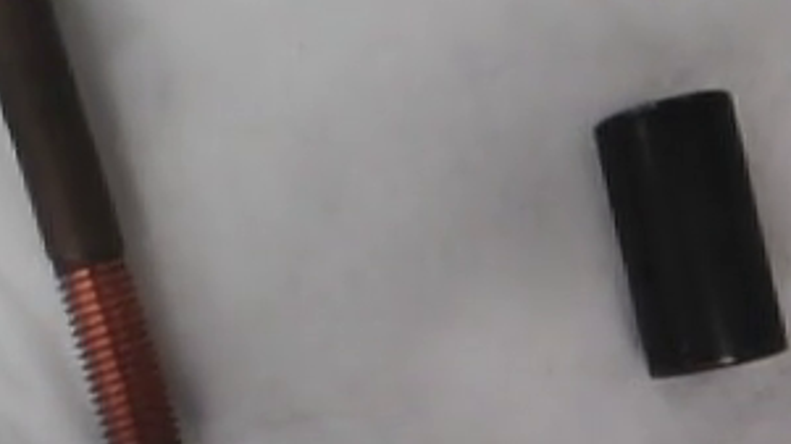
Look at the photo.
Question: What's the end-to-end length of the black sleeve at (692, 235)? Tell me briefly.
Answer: Roughly 3.4 cm.

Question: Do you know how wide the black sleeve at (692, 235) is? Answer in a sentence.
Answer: It measures about 1.7 cm.

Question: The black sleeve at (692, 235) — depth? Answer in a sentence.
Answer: I'd say 16.1 cm.

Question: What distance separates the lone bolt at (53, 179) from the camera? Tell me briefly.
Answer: 16.1 cm, roughly.

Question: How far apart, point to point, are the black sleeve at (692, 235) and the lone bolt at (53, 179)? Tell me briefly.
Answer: Approximately 8.0 cm.

